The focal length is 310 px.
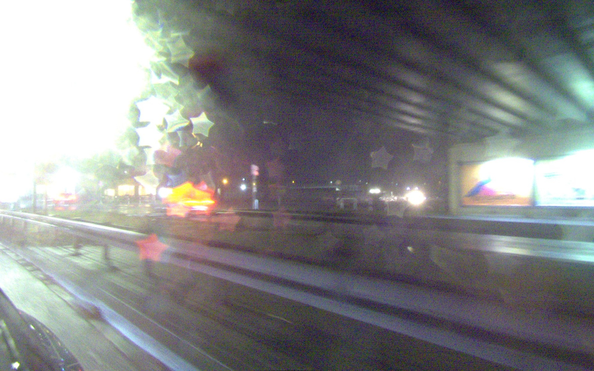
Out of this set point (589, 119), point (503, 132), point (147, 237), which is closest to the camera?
point (147, 237)

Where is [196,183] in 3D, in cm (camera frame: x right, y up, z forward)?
(-1603, 19, 5181)

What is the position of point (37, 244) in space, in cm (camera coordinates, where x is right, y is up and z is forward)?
(-696, -159, 843)

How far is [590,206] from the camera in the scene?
1603cm

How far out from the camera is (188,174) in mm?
50040

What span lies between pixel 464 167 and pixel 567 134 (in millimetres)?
5300

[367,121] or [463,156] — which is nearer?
[367,121]

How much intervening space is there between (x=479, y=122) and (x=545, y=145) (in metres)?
5.30

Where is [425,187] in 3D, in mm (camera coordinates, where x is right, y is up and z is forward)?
(31120, -768, 72253)

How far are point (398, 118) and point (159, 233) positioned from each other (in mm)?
11307

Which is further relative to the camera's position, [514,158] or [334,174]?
[334,174]

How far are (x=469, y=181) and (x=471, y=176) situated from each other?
0.31 metres

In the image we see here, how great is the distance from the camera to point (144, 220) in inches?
657

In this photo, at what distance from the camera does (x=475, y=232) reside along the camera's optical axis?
6.91 meters

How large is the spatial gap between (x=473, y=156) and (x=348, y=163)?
1184 centimetres

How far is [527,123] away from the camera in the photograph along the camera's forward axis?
15.8m

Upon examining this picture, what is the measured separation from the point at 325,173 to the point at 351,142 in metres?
3.86

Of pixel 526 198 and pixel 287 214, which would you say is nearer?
pixel 287 214

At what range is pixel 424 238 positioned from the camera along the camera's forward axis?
10.9m

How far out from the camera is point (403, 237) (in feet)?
36.9

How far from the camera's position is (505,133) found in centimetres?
1811

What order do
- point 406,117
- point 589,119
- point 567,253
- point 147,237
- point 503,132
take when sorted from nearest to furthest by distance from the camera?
1. point 567,253
2. point 147,237
3. point 406,117
4. point 589,119
5. point 503,132

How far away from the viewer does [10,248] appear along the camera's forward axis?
320 inches
